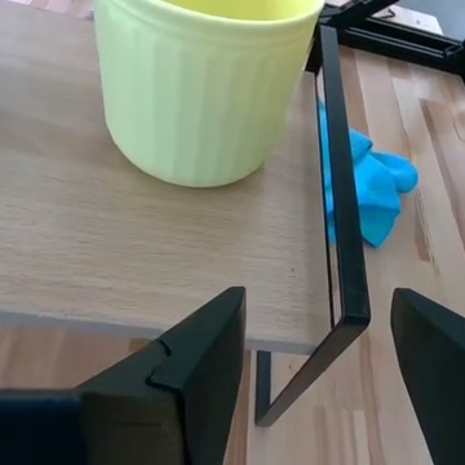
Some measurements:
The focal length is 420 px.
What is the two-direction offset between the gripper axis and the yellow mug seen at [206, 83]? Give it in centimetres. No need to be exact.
To center the yellow mug seen at [206, 83] on the tool axis, the gripper moves 4 cm left and 6 cm up.
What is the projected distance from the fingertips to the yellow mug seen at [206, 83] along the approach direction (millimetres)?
Something like 62 mm.
